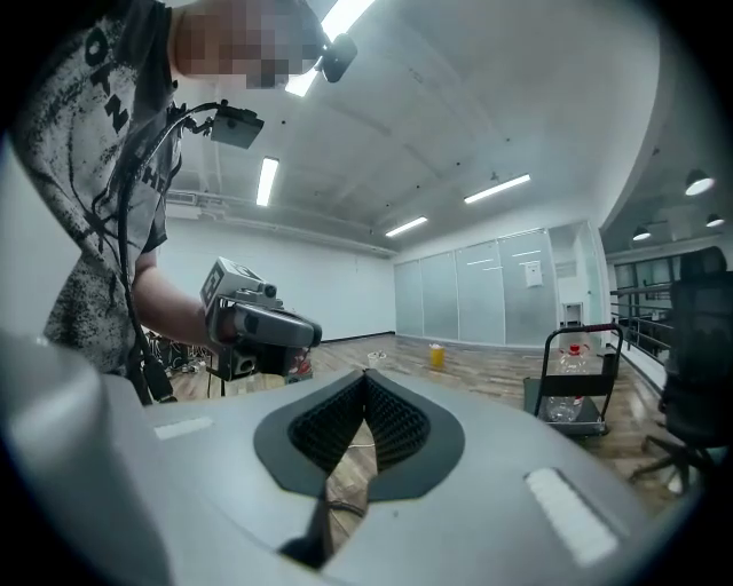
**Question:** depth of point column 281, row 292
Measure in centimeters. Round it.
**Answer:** 383 cm.

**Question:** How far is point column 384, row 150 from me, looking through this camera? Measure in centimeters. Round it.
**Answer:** 242 cm.

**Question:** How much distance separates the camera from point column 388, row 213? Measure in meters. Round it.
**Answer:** 4.10 m.

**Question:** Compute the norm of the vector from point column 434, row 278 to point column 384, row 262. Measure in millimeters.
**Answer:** 1827 mm.

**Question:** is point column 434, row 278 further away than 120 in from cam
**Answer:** Yes.

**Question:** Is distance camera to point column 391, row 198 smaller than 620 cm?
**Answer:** Yes.

